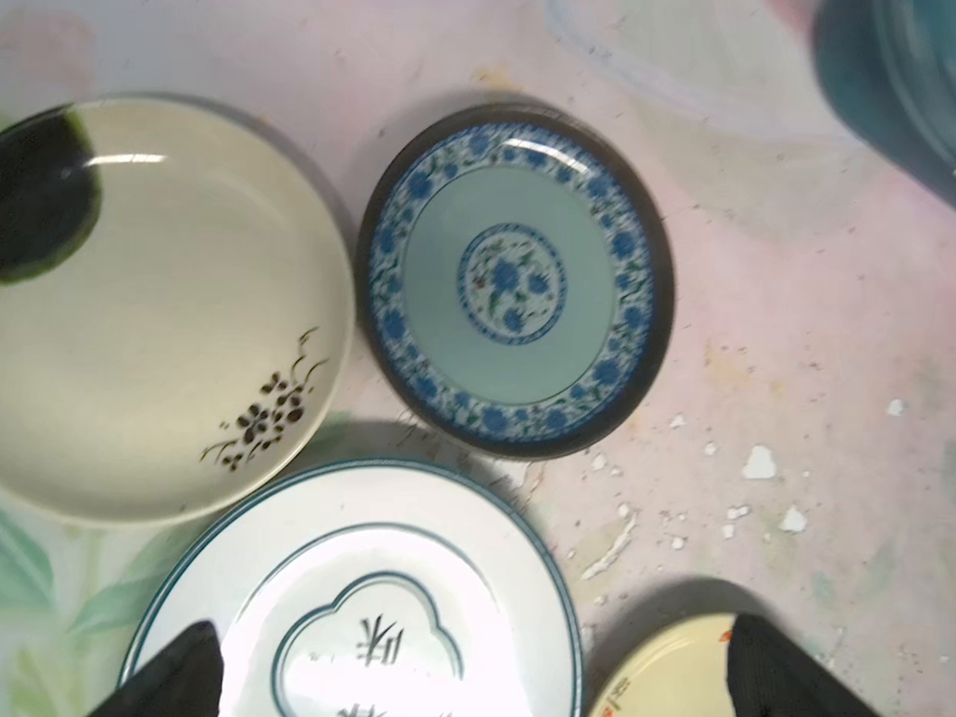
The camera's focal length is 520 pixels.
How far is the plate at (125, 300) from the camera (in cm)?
18.8
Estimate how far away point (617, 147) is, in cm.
27.0
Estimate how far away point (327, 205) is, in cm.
23.1
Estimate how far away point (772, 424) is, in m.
0.28
